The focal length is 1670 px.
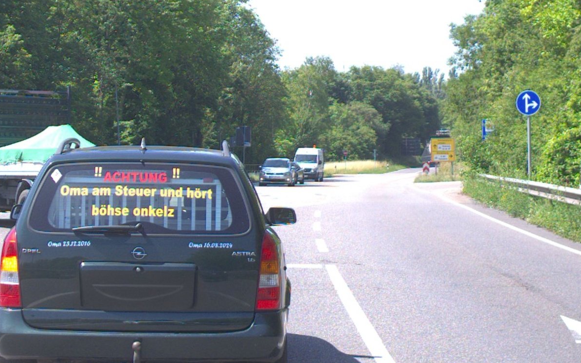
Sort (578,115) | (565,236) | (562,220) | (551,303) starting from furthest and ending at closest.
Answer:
(578,115) → (562,220) → (565,236) → (551,303)

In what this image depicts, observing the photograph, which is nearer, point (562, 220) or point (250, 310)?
point (250, 310)

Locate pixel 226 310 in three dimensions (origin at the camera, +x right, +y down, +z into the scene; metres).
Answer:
(-0.33, 0.67, 8.78)

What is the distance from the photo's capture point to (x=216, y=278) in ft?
28.7

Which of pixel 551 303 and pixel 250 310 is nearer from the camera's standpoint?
pixel 250 310

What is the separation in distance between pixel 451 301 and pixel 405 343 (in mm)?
3373

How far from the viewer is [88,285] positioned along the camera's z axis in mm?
8706

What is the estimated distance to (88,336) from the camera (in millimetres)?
8655

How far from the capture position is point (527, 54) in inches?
2713

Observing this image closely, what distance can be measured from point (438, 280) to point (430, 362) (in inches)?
268

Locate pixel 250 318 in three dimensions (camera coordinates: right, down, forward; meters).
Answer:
(-0.21, 0.72, 8.79)

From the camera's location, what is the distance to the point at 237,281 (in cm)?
875

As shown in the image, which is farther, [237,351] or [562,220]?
[562,220]

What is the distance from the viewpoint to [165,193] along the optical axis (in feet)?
31.5

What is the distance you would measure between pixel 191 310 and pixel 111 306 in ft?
1.39

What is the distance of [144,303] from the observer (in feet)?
28.7

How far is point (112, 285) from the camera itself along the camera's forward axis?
8.78 metres

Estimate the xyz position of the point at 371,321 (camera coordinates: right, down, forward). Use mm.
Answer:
(673, 1164, 14022)

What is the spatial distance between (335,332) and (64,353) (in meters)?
4.80

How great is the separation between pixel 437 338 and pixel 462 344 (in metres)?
0.38

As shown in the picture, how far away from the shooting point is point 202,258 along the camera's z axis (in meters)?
8.75

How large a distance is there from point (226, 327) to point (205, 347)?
0.58ft

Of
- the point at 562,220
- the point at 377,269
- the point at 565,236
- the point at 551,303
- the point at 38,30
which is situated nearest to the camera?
the point at 551,303
